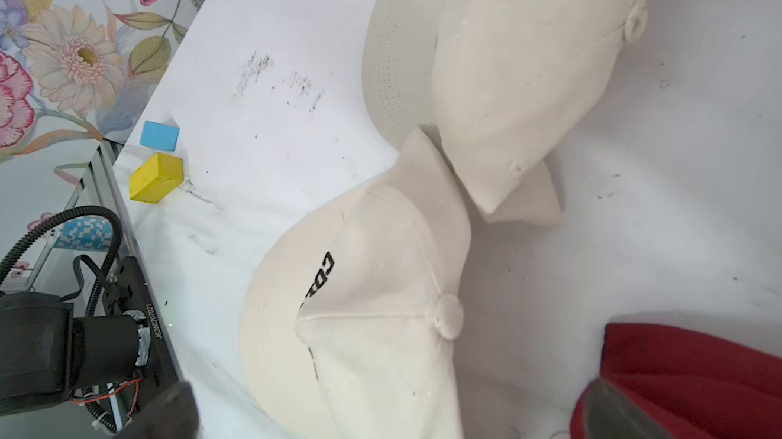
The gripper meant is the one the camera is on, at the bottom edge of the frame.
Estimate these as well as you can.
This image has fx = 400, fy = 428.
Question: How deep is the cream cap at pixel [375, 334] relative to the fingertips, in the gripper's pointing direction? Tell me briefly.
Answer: Looks like 5 cm.

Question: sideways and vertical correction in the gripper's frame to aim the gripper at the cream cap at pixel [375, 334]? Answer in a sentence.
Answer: The gripper should go 1 cm to the left and 3 cm down.

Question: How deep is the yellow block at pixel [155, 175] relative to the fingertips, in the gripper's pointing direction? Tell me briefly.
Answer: Looks like 33 cm.

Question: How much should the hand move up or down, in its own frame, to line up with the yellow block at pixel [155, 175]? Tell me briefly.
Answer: Shift 10 cm down.

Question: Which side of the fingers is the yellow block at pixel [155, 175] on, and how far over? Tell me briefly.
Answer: 26 cm to the left.

